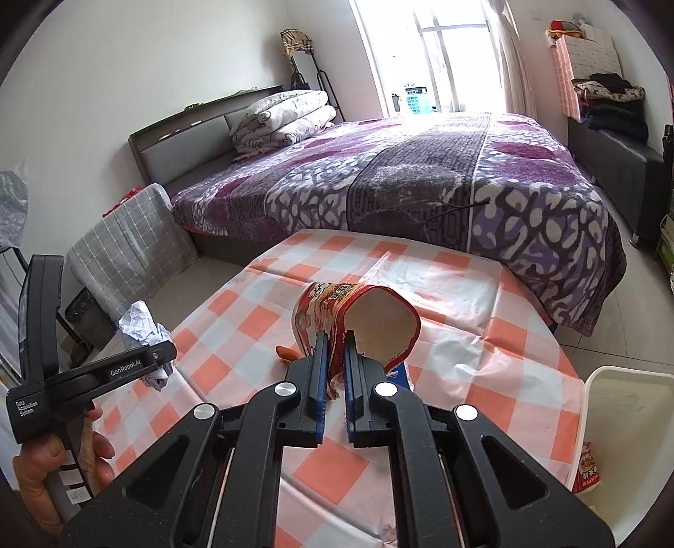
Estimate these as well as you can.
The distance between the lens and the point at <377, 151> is 64cm.
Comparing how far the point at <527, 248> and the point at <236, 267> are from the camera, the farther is the point at <236, 267>.
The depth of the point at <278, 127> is 146cm.
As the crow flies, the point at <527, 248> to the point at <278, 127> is 160cm.
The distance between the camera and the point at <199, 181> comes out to 155cm.
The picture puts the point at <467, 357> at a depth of 25cm.
